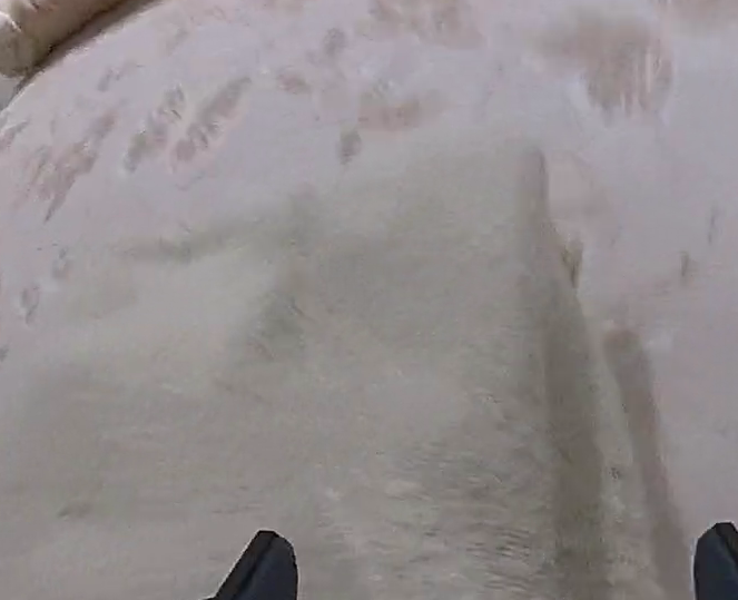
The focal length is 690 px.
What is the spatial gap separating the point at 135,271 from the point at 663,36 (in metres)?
0.305

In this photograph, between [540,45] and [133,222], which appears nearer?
[540,45]

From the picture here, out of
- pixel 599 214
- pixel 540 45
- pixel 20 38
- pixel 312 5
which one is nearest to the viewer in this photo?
pixel 599 214

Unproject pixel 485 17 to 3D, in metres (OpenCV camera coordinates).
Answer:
(0.062, -0.163, 0.367)

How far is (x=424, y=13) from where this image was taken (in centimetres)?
39.9

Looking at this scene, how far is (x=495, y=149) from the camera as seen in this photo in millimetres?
289

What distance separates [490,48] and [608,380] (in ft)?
0.701

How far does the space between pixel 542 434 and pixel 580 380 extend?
2.2cm

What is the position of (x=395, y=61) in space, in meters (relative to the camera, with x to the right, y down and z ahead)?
(0.012, -0.137, 0.380)

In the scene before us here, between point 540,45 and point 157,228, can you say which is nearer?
point 540,45

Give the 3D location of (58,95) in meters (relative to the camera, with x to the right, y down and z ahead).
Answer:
(-0.344, -0.223, 0.671)

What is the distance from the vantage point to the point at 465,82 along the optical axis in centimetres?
33.6

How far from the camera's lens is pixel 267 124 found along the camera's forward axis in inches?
15.94

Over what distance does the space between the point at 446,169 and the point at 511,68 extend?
0.252 feet

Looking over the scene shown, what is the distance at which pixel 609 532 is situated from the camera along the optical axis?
17.5 centimetres

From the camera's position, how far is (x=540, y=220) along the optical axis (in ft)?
0.832

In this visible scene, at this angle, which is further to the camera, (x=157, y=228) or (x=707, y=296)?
(x=157, y=228)

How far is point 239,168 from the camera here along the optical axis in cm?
38.9

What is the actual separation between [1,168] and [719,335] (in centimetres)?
68.7

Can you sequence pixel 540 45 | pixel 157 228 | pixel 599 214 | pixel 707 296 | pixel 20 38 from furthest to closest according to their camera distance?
pixel 20 38 > pixel 157 228 > pixel 540 45 > pixel 599 214 > pixel 707 296

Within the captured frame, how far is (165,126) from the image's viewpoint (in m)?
0.479

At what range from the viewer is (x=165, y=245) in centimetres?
37.6

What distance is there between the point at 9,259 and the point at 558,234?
0.440 metres
